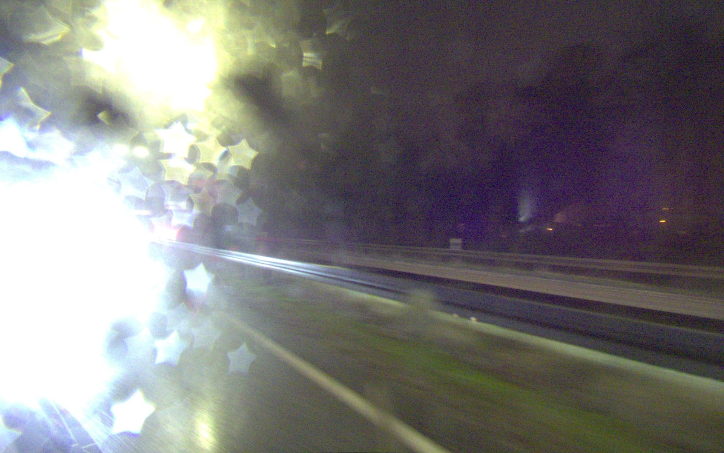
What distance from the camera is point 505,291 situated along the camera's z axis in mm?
9645

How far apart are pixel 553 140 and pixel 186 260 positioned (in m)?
23.0

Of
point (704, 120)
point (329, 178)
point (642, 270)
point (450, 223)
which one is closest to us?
point (642, 270)

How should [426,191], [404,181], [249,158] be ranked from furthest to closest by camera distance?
[249,158], [404,181], [426,191]

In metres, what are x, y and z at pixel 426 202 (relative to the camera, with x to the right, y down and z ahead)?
(5.39, -1.71, 28.81)

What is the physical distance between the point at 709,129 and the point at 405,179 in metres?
16.8

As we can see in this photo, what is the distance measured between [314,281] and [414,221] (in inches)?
680

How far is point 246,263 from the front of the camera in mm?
9954

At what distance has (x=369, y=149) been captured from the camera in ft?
92.2

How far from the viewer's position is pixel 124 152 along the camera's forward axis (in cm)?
4393

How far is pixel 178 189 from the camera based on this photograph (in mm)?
20005

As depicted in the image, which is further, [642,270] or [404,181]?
[404,181]

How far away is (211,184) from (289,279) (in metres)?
76.0

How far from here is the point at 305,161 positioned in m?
46.0

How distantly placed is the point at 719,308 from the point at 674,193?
26.6 feet

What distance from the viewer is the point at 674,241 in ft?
49.7

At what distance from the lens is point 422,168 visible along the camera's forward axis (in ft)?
98.6

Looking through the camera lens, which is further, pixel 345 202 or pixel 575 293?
pixel 345 202

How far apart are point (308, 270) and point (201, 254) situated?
8325 mm

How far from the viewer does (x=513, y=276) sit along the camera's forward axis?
13749mm

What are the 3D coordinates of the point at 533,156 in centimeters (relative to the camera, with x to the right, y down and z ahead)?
(1414, -529, 3002)

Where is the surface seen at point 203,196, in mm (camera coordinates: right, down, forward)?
(-31014, -5612, 76003)

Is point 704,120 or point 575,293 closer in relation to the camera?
point 575,293
